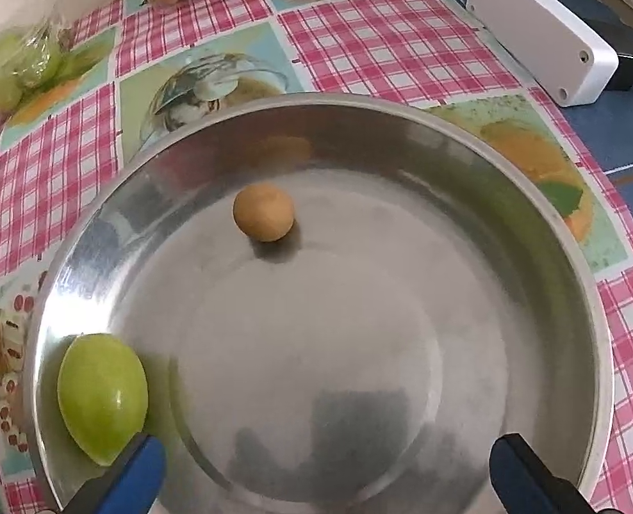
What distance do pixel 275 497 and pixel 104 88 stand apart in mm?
282

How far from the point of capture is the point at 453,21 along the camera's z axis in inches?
9.00

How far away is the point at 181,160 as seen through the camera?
16.7cm

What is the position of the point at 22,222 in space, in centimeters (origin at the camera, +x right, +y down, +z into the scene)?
(-19.1, -3.2, 20.5)

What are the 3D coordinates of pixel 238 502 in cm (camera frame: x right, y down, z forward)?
(-3.2, 9.5, 13.0)

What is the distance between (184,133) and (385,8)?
0.179m

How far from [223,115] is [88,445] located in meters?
0.148

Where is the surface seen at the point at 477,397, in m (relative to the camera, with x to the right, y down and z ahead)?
(0.062, 0.053, 0.135)

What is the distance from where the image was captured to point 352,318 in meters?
0.155

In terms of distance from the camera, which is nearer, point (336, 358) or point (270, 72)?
point (336, 358)

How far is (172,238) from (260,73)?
0.117 m

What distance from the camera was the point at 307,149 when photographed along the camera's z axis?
0.573 feet

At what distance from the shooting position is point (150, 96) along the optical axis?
22.6 centimetres

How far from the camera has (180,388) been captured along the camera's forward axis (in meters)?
0.151

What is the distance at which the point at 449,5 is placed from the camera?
0.237m

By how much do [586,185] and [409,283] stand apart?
4.57 inches

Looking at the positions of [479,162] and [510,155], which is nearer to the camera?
[479,162]

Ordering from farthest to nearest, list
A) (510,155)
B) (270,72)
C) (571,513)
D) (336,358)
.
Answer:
(270,72) > (510,155) > (336,358) > (571,513)

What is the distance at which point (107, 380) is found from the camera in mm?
125

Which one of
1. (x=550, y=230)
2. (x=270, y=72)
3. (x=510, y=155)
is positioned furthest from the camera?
(x=270, y=72)

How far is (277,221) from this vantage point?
15.7 centimetres

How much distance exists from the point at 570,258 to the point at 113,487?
0.158 metres

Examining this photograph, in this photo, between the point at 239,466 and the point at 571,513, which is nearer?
the point at 571,513
